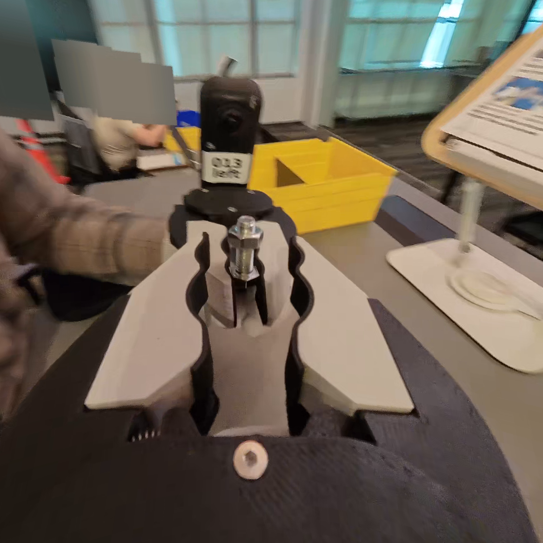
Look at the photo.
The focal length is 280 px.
Compared with the bolt at pixel (242, 257), point (234, 433) is farther from the lens by 11.6 centimeters.
In the real scene, point (292, 422) and the bolt at pixel (242, 257) are separated by 19.9 centimeters, point to point.
Point (494, 300) sits 40.3 centimeters from the camera.
The segment joining point (198, 36) and point (494, 300) has a length of 534.5 centimeters.
